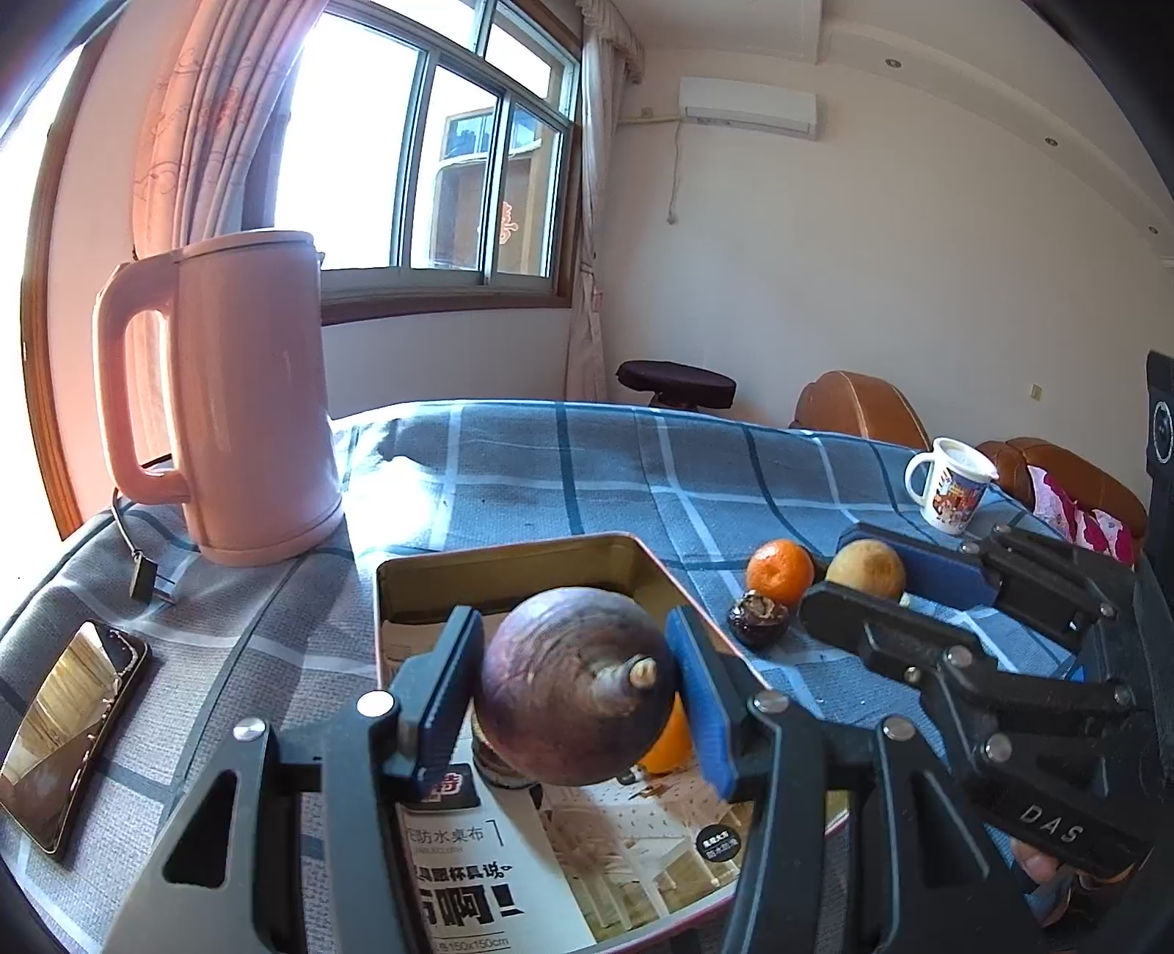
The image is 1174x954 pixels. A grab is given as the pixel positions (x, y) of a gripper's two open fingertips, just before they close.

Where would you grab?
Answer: [[713, 608], [799, 644]]

